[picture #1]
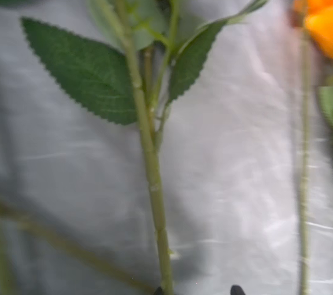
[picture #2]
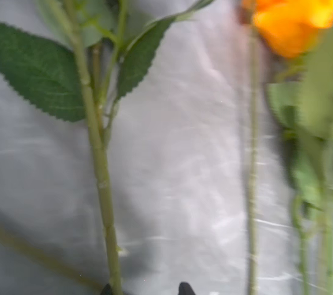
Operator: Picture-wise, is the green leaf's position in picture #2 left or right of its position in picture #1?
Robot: left
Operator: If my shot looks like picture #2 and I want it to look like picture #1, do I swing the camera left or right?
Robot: left
